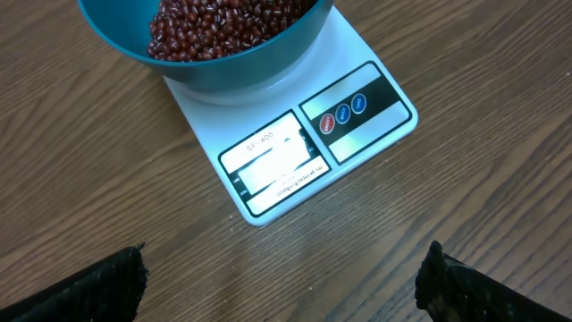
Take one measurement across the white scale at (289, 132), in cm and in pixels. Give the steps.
Physical size: about 15.0 cm
Edge pixels: (208, 156), (376, 54)
Apparent size = sqrt((376 - 208)^2 + (156 - 54)^2) = 197 px
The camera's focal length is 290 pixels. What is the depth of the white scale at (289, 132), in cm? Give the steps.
Depth = focal length * physical size / apparent size = 290 * 15.0 / 197 = 22.1 cm
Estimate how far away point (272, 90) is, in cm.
22.5
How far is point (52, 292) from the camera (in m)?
0.06
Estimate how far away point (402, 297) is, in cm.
19.9
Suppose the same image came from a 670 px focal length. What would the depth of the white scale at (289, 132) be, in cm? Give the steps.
Depth = focal length * physical size / apparent size = 670 * 15.0 / 197 = 51.0 cm
